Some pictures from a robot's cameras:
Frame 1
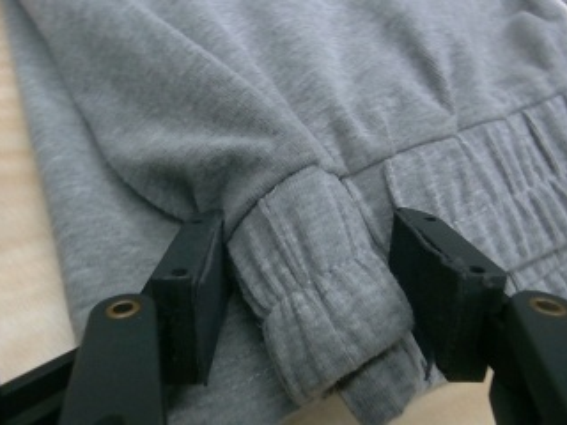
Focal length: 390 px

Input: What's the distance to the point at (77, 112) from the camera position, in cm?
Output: 10
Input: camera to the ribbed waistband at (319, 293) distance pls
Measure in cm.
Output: 8
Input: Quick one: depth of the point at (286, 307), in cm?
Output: 8
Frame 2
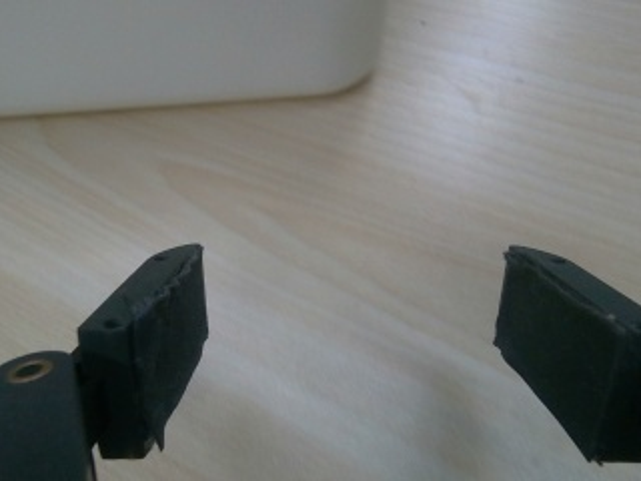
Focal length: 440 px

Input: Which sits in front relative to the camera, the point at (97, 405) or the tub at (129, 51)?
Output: point at (97, 405)
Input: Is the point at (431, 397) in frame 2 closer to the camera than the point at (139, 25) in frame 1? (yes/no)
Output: no
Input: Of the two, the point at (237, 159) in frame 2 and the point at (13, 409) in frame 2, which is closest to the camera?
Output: point at (13, 409) in frame 2
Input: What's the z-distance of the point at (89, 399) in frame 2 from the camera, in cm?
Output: 7
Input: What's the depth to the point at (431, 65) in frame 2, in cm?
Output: 21
